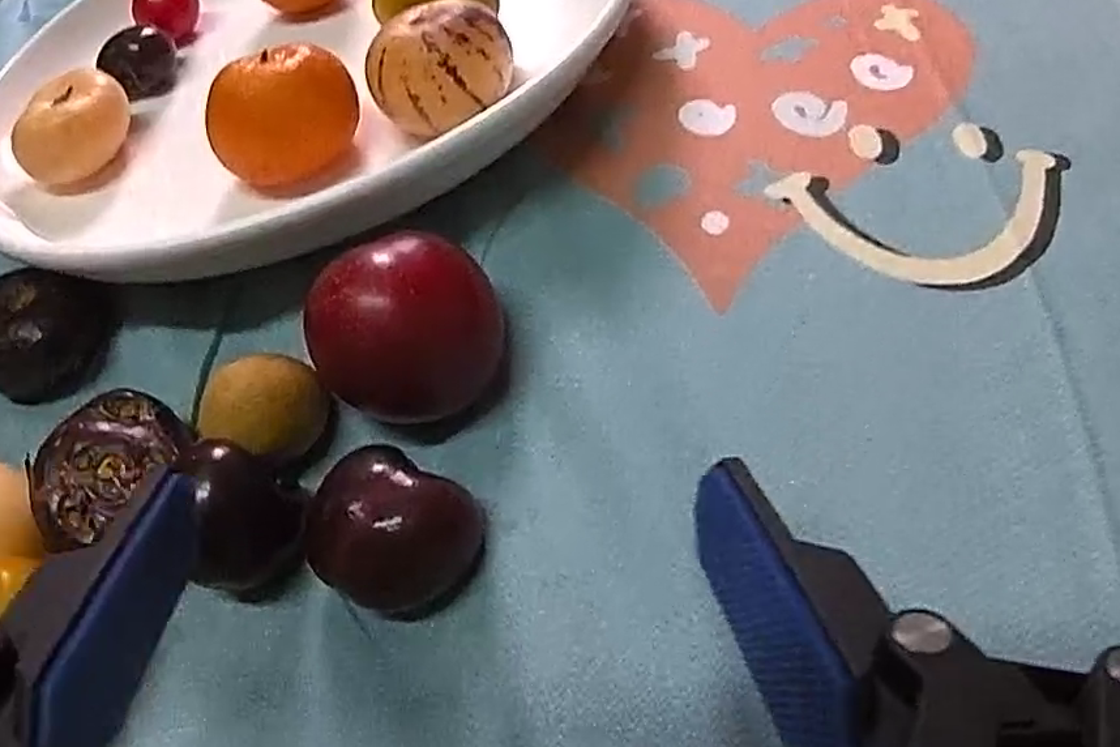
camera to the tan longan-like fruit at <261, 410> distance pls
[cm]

16.2 cm

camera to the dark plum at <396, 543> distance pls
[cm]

13.4 cm

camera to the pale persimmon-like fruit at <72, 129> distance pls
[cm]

25.1 cm

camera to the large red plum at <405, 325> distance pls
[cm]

15.4 cm

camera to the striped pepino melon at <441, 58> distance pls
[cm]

20.6 cm

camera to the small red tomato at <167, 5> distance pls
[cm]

31.5 cm

